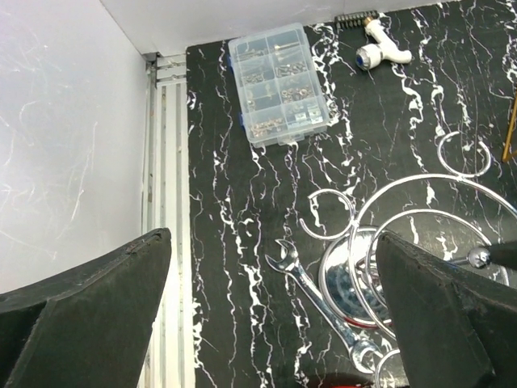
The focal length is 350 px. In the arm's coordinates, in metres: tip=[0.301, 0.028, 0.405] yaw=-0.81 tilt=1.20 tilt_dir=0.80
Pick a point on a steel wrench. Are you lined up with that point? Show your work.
Steel wrench: pixel (360, 347)
Where the gripper would land if lowered vertically: (303, 291)
Error right in the picture: about 0.078 m
Error up in the picture: about -0.076 m
Picture right, in the arm's axes = (cos(yaw), sin(yaw)) = (cos(-0.81), sin(-0.81)) = (0.689, -0.724)
Picture up, in the arm's axes = (-sin(yaw), cos(yaw)) = (0.724, 0.689)
Move = error right * picture right + error up * picture up = 0.078 * (0.689, -0.724) + (-0.076) * (0.724, 0.689) = (-0.001, -0.109) m
New position = tip + move = (0.301, 0.028) + (-0.001, -0.109) = (0.300, -0.081) m
Distance to move = sqrt((-0.001)^2 + (-0.109)^2) = 0.109 m
Lined up (within 0.02 m)? 0.109 >= 0.02, so no
